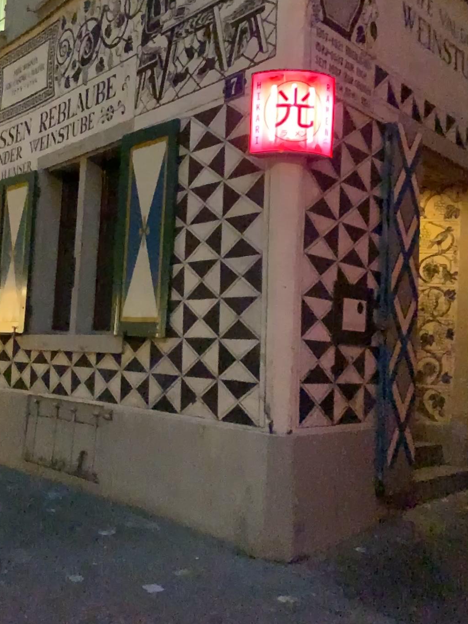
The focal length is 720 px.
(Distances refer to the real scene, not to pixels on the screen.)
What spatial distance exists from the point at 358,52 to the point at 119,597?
3611 millimetres

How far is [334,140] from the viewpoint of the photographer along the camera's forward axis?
4.61m

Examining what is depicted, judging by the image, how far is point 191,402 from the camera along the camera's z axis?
15.9ft

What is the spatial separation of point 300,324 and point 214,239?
2.72 ft

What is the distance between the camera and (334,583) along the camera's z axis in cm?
391

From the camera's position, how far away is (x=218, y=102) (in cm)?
485

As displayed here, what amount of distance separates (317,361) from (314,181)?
114cm

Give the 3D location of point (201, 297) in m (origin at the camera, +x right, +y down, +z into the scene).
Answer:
(-0.22, -0.10, 4.82)

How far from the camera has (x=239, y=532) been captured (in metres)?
4.43

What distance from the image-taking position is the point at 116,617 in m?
3.26

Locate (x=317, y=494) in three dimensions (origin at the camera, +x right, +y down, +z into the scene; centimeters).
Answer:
(51, 113, 454)

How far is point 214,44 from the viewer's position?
192 inches

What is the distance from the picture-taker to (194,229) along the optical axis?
491 cm

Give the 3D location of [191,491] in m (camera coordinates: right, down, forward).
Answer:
(-0.28, 1.18, 4.81)

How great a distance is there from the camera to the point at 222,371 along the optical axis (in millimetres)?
4679

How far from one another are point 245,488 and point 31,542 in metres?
1.30

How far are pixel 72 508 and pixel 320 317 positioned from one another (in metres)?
2.16
